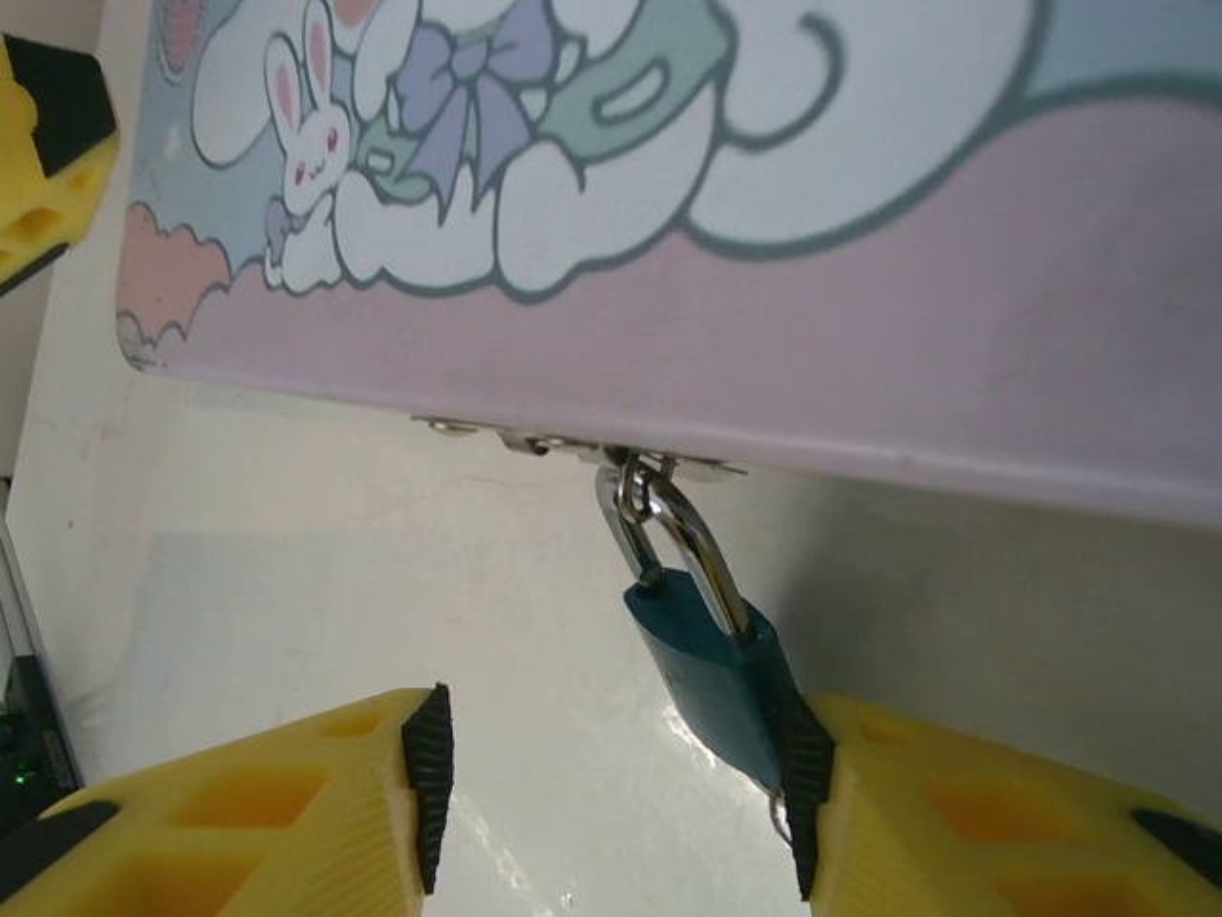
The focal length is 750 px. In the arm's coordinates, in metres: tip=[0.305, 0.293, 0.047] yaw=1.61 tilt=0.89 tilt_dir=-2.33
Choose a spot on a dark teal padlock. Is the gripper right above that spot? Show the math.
Dark teal padlock: at (711, 665)
Spot straight below the gripper: (678, 711)
Gap right in the image ≈ 0.011 m
Gap up in the image ≈ 0.009 m
Image right, in the arm's axes = (cos(yaw), sin(yaw)) = (cos(1.61), sin(1.61)) = (-0.039, 0.999)
Image up, in the arm's axes = (-sin(yaw), cos(yaw)) = (-0.999, -0.039)
Move = gap right * image right + gap up * image up = 0.011 * (-0.039, 0.999) + 0.009 * (-0.999, -0.039) = (-0.009, 0.011) m
New position = tip + move = (0.305, 0.293) + (-0.009, 0.011) = (0.296, 0.304) m
Length of the move = sqrt((-0.009)^2 + 0.011^2) = 0.014 m
Lined up (within 0.02 m)? 0.014 < 0.02, so yes
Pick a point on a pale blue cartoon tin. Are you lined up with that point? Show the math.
Pale blue cartoon tin: at (802, 287)
Spot straight below the gripper: (678, 711)
Gap right in the image ≈ 0.045 m
Gap up in the image ≈ 0.036 m
Image right, in the arm's axes = (cos(yaw), sin(yaw)) = (cos(1.61), sin(1.61)) = (-0.039, 0.999)
Image up, in the arm's axes = (-sin(yaw), cos(yaw)) = (-0.999, -0.039)
Move = gap right * image right + gap up * image up = 0.045 * (-0.039, 0.999) + 0.036 * (-0.999, -0.039) = (-0.038, 0.044) m
New position = tip + move = (0.305, 0.293) + (-0.038, 0.044) = (0.267, 0.337) m
Length of the move = sqrt((-0.038)^2 + 0.044^2) = 0.058 m
Lined up (within 0.02 m)? 0.058 >= 0.02, so no
